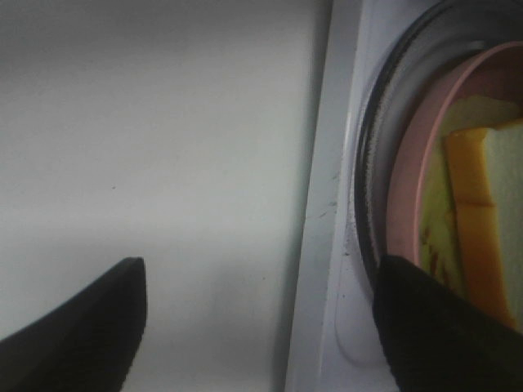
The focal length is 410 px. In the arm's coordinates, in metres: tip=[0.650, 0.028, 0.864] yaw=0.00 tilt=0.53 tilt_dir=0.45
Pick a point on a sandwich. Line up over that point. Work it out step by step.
Sandwich: at (478, 205)
Spot straight below the gripper: (155, 210)
Offset right in the image ≈ 0.143 m
Offset up in the image ≈ 0.007 m
Image right, in the arm's axes = (cos(yaw), sin(yaw)) = (cos(0.00), sin(0.00)) = (1.000, 0.000)
Image up, in the arm's axes = (-sin(yaw), cos(yaw)) = (0.000, 1.000)
Move = offset right × image right + offset up × image up = 0.143 × (1.000, 0.000) + 0.007 × (0.000, 1.000) = (0.143, 0.007) m
New position = tip + move = (0.650, 0.028) + (0.143, 0.007) = (0.793, 0.035) m
Length of the move = √(0.143² + 0.007²) = 0.143 m
Lined up already (within 0.02 m)? 0.143 ≥ 0.02, so no
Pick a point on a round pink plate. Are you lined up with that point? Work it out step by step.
Round pink plate: at (416, 171)
Spot straight below the gripper: (155, 210)
Offset right in the image ≈ 0.112 m
Offset up in the image ≈ 0.025 m
Image right, in the arm's axes = (cos(yaw), sin(yaw)) = (cos(0.00), sin(0.00)) = (1.000, 0.000)
Image up, in the arm's axes = (-sin(yaw), cos(yaw)) = (0.000, 1.000)
Move = offset right × image right + offset up × image up = 0.112 × (1.000, 0.000) + 0.025 × (0.000, 1.000) = (0.112, 0.025) m
New position = tip + move = (0.650, 0.028) + (0.112, 0.025) = (0.762, 0.053) m
Length of the move = √(0.112² + 0.025²) = 0.115 m
Lined up (within 0.02 m)? 0.115 ≥ 0.02, so no
